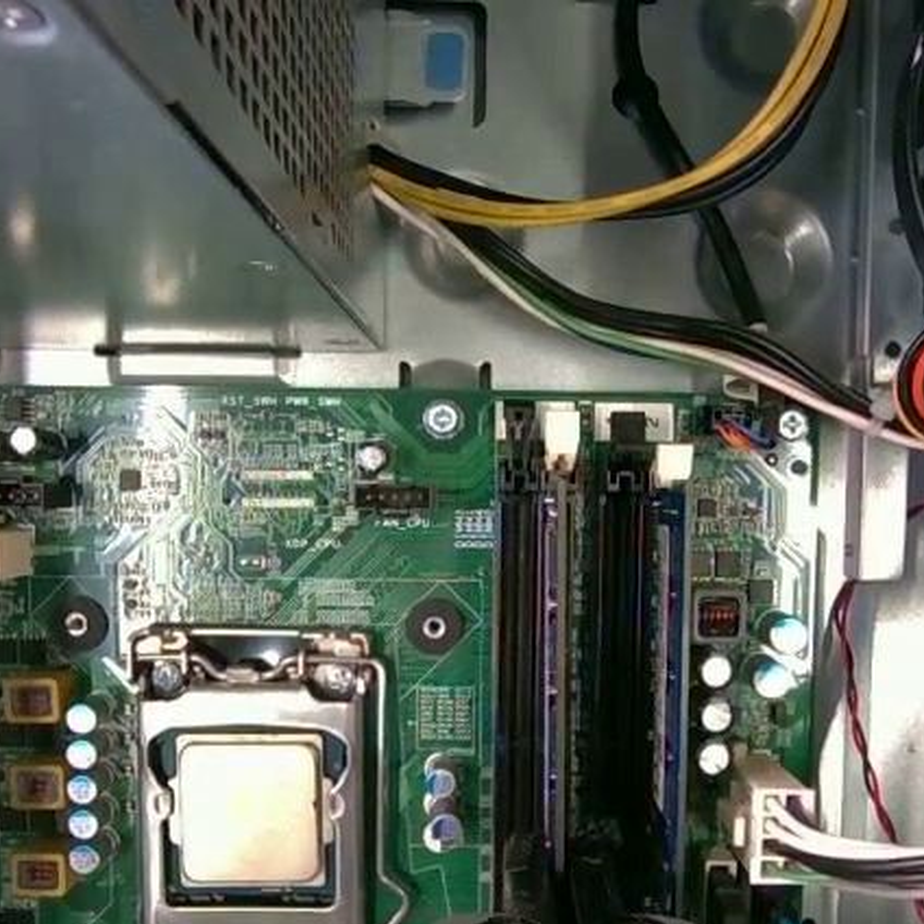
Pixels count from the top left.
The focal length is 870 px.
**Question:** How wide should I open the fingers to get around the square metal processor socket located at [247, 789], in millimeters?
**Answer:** 30 millimeters

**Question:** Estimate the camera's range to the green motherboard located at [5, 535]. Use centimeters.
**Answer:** 17 centimeters

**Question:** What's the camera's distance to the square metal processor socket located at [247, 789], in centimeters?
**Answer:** 18 centimeters

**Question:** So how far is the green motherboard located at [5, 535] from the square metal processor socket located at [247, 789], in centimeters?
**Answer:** 7 centimeters

